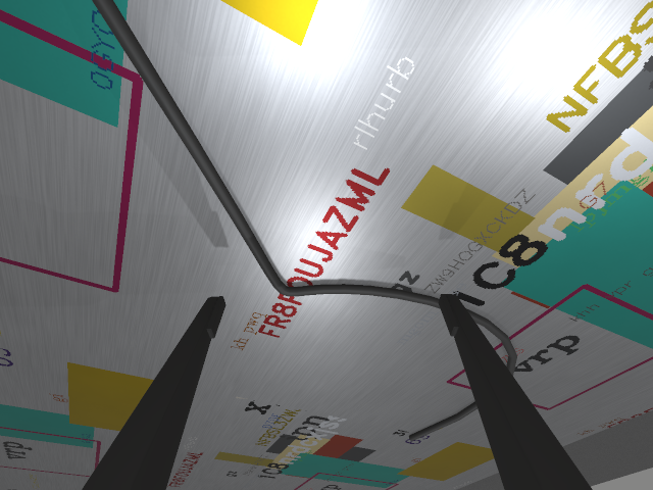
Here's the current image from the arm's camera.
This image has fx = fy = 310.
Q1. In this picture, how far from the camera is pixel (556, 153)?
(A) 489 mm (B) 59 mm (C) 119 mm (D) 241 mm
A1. (C) 119 mm

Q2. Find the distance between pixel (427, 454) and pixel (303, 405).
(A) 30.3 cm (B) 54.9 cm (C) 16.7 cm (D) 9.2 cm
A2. (C) 16.7 cm

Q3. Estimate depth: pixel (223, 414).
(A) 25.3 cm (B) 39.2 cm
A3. (A) 25.3 cm

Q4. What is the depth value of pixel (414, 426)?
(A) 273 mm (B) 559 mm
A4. (A) 273 mm

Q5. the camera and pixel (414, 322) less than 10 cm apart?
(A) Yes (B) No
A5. (B) No

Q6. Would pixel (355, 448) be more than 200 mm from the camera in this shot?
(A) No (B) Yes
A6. (B) Yes

